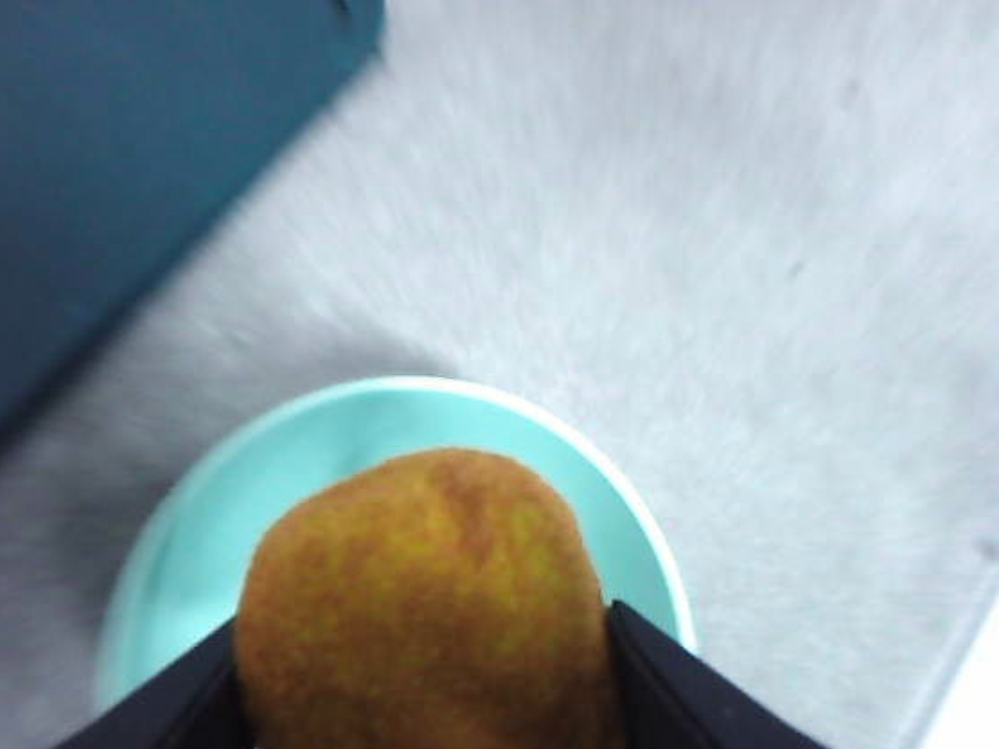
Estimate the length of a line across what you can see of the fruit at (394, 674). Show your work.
True size ≈ 4.5 cm
Edges: (246, 698), (606, 641)
Apparent size = √((606 - 246)² + (698 - 641)²) = 364 px
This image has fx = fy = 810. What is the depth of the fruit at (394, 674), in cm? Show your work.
Distance from the camera = focal length · true size / apparent size = 810 · 4.5 / 364 = 10.0 cm
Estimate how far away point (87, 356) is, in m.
0.223
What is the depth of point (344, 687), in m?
0.093
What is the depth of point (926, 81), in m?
0.295
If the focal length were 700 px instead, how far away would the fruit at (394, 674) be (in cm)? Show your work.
Distance from the camera = focal length · true size / apparent size = 700 · 4.5 / 364 = 8.7 cm
